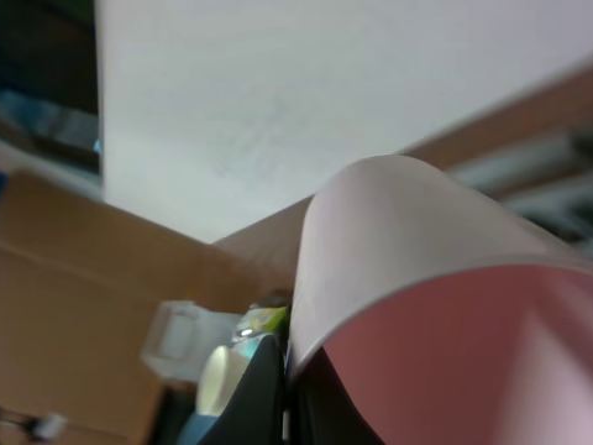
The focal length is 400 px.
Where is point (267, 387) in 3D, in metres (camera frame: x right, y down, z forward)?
(-0.005, 0.029, 0.070)

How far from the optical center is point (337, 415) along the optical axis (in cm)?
6.1

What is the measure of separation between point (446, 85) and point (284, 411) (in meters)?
0.36

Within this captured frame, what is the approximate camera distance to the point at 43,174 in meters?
1.14

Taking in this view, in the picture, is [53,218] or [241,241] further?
[53,218]

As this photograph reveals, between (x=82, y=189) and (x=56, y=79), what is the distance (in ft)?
1.62

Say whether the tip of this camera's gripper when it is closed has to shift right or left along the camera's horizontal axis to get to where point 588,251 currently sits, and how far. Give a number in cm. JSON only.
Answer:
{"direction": "right", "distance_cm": 16.3}

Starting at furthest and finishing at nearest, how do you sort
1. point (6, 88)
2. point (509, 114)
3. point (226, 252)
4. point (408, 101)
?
point (226, 252) → point (6, 88) → point (408, 101) → point (509, 114)

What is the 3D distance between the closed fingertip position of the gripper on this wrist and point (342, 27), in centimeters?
30.9

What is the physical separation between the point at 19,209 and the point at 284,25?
108.4 cm

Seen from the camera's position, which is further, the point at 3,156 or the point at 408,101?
the point at 3,156

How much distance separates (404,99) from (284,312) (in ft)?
0.99

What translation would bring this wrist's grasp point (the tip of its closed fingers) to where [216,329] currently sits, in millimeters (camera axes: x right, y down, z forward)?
(-160, 184, 721)

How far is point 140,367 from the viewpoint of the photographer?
1.17 metres

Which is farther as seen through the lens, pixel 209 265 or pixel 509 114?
pixel 209 265

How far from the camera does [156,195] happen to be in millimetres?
966

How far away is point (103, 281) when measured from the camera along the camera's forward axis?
1164mm

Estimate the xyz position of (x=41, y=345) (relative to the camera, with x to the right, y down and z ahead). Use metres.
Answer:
(-0.699, 0.337, 1.065)

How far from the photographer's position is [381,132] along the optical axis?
45.2cm

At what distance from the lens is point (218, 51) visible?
406 millimetres

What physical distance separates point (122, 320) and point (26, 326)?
0.808ft

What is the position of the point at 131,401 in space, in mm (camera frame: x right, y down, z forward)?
(-482, 521, 1148)

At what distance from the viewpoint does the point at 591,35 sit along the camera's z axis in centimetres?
27.9

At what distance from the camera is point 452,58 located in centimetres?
32.9

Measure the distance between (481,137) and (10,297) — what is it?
3.929ft

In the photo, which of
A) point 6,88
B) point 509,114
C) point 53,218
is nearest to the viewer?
point 509,114

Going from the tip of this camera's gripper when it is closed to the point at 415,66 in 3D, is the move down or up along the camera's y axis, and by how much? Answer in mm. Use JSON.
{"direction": "up", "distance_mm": 169}
